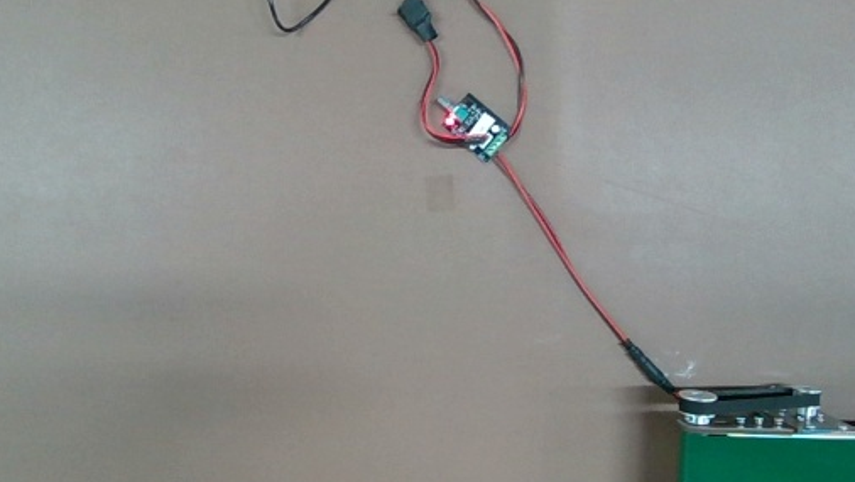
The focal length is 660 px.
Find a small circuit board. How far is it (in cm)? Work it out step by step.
Location: (472, 120)
Edge pixels: (456, 105), (499, 146)
Apparent size = sqrt((499 - 456)^2 + (146 - 105)^2) = 59 px
Actual size ≈ 4.8 cm
Distance = focal length * actual size / apparent size = 660 * 4.8 / 59 = 53.7 cm
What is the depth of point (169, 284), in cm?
55.8
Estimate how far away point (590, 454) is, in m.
0.564
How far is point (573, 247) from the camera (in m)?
0.551
